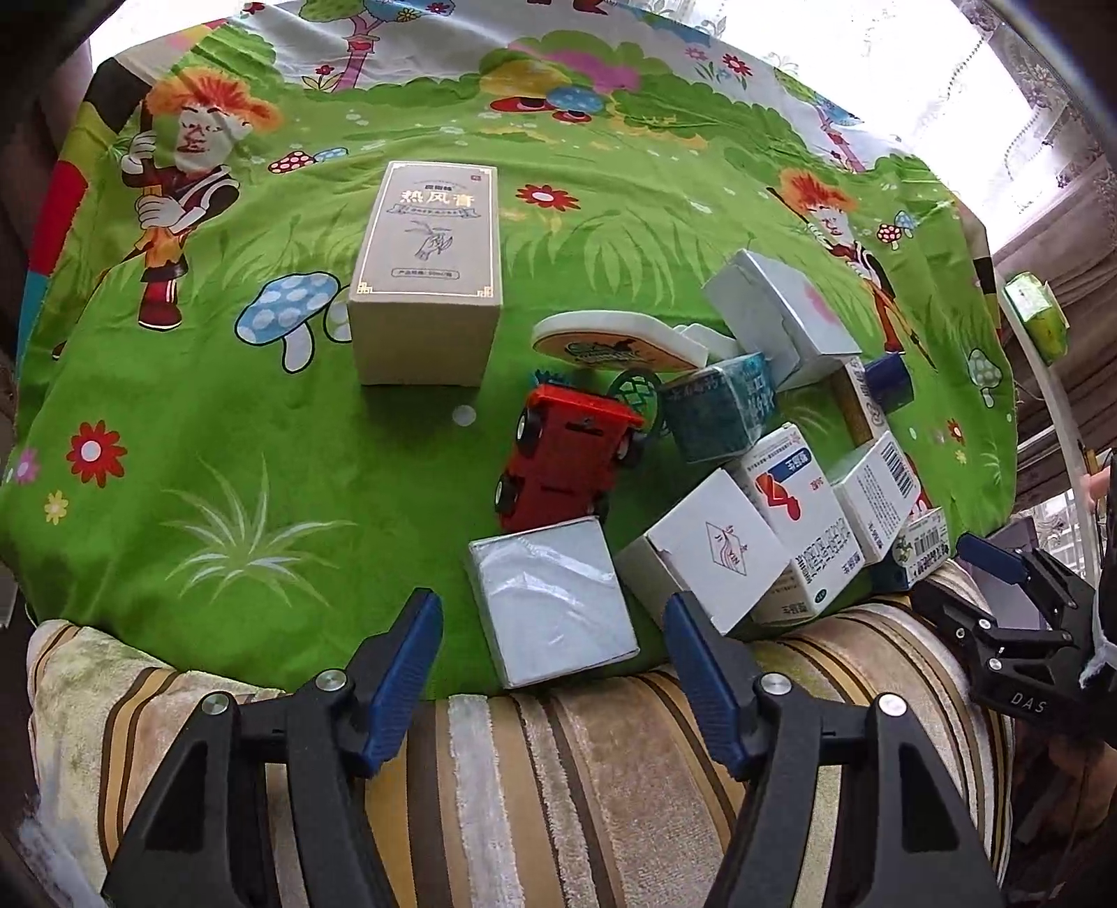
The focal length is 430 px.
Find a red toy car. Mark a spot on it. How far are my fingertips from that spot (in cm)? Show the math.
Where the fingertips would meet: at (550, 595), depth ≈ 13.1 cm
Red toy car: at (572, 436), depth ≈ 12.5 cm
Ahead = object depth − fingertip depth = 12.5 − 13.1 = -0.6 cm
Right of the fingertips ≈ 0.6 cm
Down from the fingertips ≈ -4.8 cm
Straight-line distance = √(ahead² + right² + down²) = √((-0.6)² + 0.6² + (-4.8)²) = 4.9 cm
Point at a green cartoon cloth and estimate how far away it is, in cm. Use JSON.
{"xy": [207, 493], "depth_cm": 12.6}
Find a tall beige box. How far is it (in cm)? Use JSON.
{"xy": [424, 288], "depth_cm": 12.5}
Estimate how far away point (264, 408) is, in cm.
14.5
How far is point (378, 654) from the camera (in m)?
0.084
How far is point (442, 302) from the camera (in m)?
0.125
